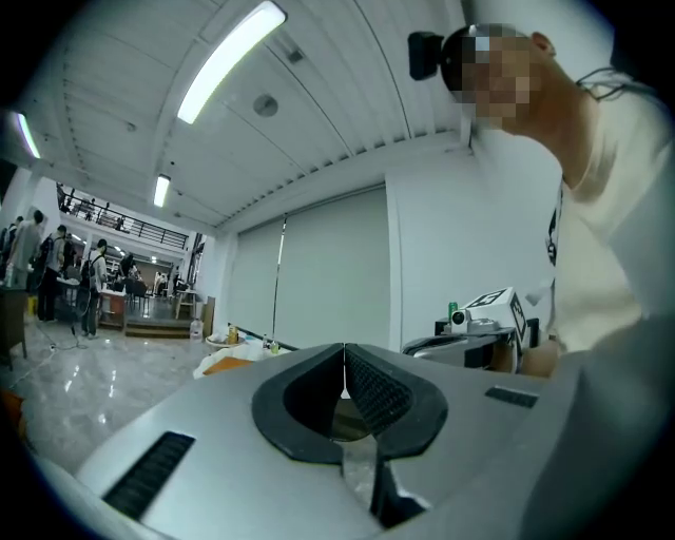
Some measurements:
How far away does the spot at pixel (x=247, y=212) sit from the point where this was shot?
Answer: 266.9 centimetres
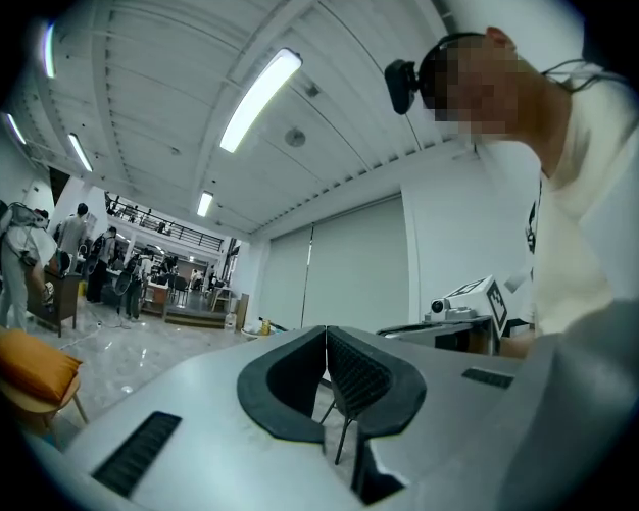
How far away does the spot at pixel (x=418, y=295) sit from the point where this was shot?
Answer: 124.8 centimetres
